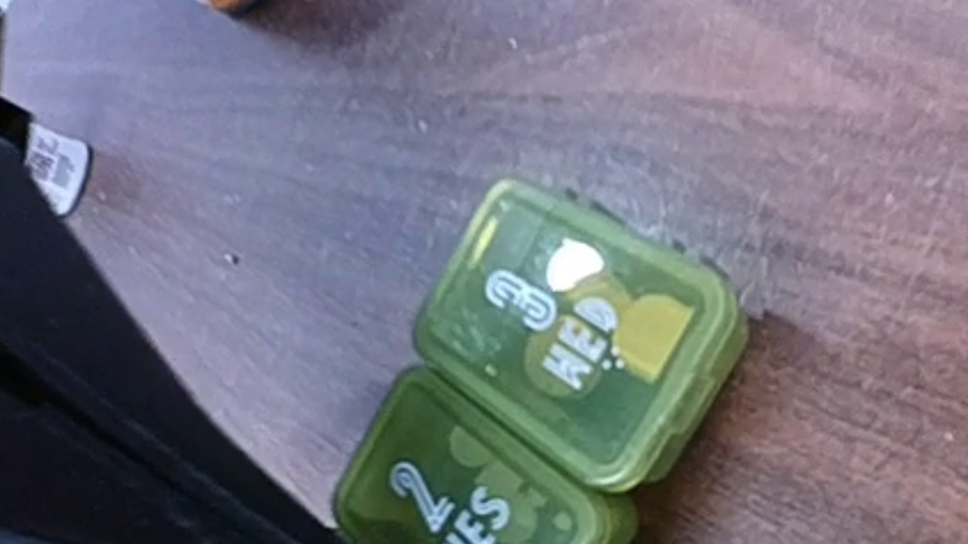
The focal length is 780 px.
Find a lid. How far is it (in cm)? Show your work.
Location: (588, 333)
Edge pixels: (522, 435), (635, 238)
Size in pixels = sqrt((635 - 522)**2 + (435 - 238)**2) = 227 px
Real size ~ 2.9 cm
Depth = focal length * real size / size in pixels = 780 * 2.9 / 227 = 10.0 cm
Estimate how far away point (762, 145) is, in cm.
10.9
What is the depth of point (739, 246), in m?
0.11
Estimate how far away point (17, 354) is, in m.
0.07
